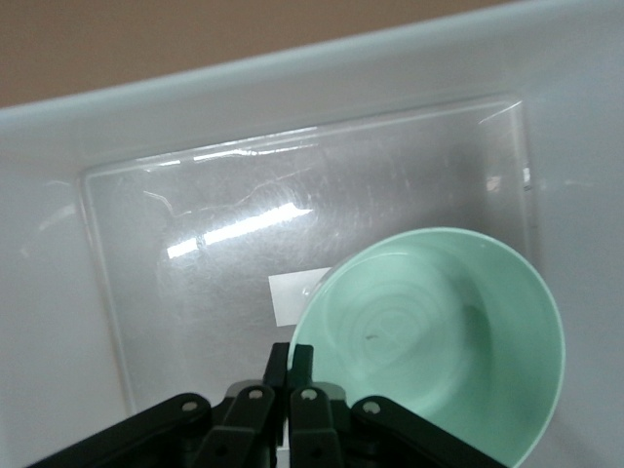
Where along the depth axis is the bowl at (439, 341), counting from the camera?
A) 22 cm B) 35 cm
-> A)
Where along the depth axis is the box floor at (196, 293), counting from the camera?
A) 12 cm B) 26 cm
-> B)
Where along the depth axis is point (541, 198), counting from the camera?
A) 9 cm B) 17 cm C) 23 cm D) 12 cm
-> C)
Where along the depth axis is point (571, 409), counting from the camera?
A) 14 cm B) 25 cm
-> B)
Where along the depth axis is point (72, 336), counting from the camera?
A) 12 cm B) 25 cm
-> B)
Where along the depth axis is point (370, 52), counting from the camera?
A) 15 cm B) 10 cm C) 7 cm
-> A)
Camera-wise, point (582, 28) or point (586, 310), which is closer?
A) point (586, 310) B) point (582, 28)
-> B)
